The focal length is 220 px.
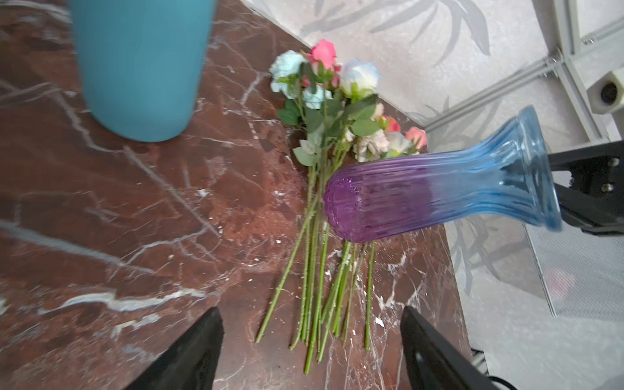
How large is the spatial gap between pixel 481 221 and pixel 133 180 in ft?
2.916

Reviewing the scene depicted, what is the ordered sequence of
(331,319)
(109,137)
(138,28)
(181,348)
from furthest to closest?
(331,319) → (109,137) → (138,28) → (181,348)

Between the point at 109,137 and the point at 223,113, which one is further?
the point at 223,113

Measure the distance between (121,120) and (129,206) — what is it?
0.082m

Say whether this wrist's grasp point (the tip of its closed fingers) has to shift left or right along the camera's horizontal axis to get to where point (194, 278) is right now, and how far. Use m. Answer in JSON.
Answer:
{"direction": "left", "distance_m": 0.134}

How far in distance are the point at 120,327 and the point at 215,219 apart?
0.130m

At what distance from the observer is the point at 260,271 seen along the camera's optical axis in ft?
0.995

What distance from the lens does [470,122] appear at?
77.3 cm

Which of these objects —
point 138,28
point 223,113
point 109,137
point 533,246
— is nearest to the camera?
point 138,28

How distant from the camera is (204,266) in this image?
10.35 inches

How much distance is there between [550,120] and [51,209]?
40.31 inches

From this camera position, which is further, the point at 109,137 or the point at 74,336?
the point at 109,137

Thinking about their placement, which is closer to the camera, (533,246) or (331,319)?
(331,319)

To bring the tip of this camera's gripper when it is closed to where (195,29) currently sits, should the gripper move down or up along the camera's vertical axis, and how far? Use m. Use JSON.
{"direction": "up", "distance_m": 0.164}

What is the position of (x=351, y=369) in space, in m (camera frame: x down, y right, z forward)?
(0.266, 0.066, 0.355)

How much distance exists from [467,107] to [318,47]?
66.5 centimetres

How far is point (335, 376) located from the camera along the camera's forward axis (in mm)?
334

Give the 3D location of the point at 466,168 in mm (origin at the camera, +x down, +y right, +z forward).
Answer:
(-22, 144, 202)

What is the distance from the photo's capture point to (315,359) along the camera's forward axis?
32.0 centimetres

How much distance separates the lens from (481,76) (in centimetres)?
67.6

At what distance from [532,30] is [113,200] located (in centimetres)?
91.2

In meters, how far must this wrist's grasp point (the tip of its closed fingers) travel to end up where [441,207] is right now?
0.184

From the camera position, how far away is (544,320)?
0.573m

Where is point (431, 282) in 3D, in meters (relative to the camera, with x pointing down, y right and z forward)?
(0.219, 0.320, 0.578)

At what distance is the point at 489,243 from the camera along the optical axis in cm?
68.6

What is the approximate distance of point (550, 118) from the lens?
61.5cm

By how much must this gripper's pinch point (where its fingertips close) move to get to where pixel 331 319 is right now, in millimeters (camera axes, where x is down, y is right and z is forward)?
(139, 34, 260)
